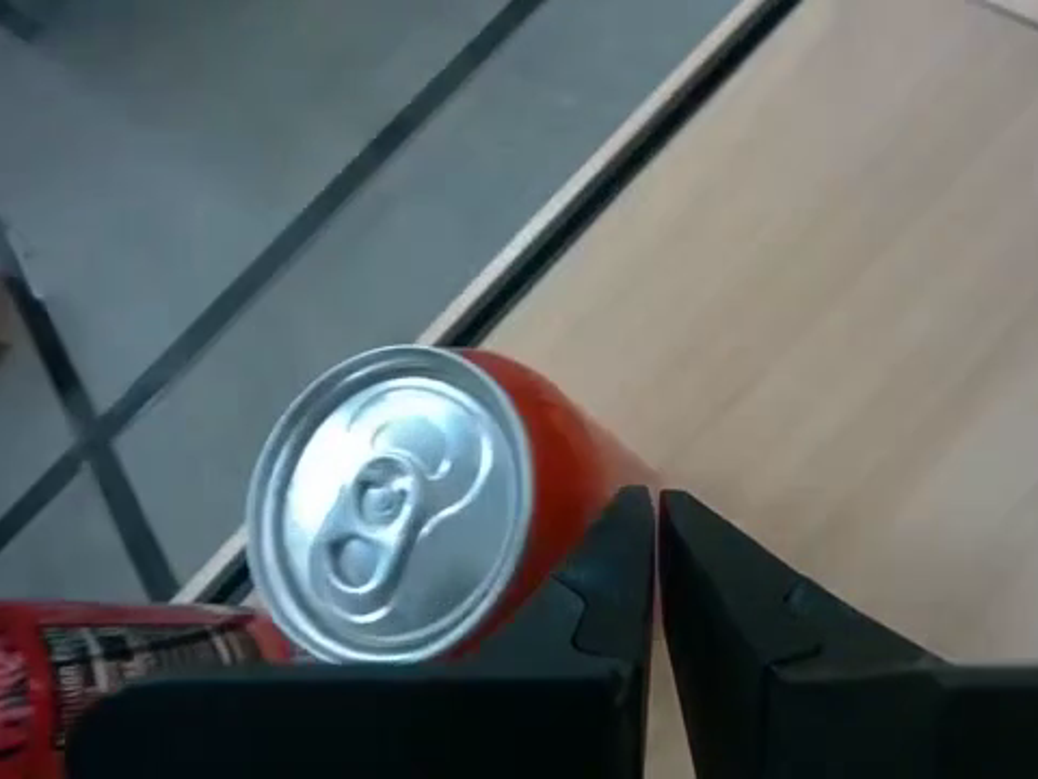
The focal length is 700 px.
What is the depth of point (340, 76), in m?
1.65
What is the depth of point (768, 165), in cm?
24.7
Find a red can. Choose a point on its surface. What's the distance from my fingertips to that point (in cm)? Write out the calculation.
Where the fingertips would meet: at (655, 518), depth: about 11.0 cm
Red can: at (437, 479), depth: about 11.4 cm
Ahead = object depth - fingertip depth = 11.4 - 11.0 = 0.4 cm
Right of the fingertips: about -3.5 cm
Down from the fingertips: about -0.6 cm
Distance = sqrt(ahead^2 + right^2 + down^2) = sqrt(0.4^2 + (-3.5)^2 + (-0.6)^2) = 3.6 cm
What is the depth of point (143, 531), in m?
1.43
